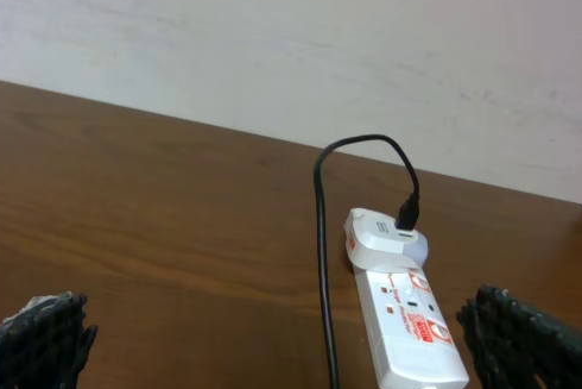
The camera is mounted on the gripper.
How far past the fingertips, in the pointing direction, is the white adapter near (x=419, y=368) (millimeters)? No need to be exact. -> 118 mm
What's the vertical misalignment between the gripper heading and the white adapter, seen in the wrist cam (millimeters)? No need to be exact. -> 153 mm down
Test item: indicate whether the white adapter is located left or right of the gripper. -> right
